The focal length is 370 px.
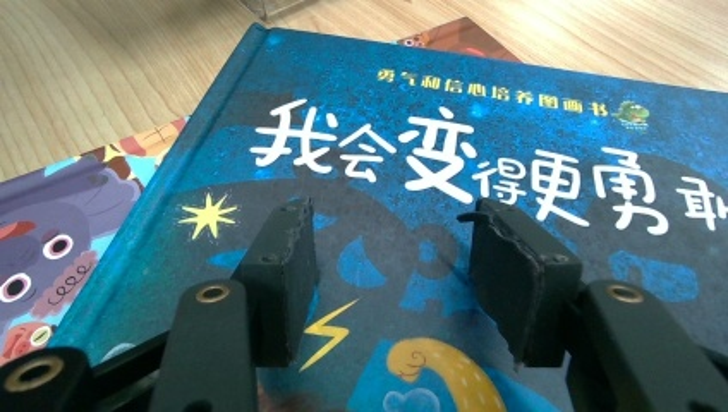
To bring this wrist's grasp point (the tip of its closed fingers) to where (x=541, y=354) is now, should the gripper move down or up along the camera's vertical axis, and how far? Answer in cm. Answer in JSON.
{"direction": "down", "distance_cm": 2.1}

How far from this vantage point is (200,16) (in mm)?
221

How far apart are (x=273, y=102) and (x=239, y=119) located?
0.58 inches

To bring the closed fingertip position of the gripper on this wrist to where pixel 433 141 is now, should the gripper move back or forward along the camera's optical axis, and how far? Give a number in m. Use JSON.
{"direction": "forward", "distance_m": 0.021}

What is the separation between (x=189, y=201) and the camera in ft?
0.395

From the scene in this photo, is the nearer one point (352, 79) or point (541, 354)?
point (541, 354)

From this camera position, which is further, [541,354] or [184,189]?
[184,189]

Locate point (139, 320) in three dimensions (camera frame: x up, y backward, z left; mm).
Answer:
(-31, -100, 60)

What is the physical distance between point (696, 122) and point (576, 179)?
0.195 feet

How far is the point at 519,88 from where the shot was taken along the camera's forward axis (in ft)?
0.487

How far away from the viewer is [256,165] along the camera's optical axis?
127 mm

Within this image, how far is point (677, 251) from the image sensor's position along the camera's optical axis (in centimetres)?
11.1

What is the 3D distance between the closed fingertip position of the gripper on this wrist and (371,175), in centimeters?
2.3

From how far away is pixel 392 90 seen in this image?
147 mm

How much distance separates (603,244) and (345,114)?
3.77 inches

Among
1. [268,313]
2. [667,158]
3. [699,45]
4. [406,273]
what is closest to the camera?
[268,313]

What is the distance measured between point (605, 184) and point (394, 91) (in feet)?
0.268

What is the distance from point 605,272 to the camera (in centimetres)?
10.7

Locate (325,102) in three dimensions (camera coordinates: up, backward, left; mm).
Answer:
(40, -144, 14)

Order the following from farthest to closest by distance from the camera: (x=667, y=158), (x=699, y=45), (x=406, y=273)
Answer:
(x=699, y=45) > (x=667, y=158) > (x=406, y=273)

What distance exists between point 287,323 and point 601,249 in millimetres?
96

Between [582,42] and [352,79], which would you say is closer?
[352,79]

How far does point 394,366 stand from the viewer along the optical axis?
0.307 ft

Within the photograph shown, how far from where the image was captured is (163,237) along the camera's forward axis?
0.113 m

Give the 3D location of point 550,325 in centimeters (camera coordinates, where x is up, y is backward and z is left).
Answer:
(-2.3, -7.2, -3.6)

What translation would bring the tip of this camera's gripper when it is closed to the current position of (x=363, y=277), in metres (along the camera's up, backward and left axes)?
(-0.012, 0.006, 0.009)

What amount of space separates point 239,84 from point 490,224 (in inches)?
4.53
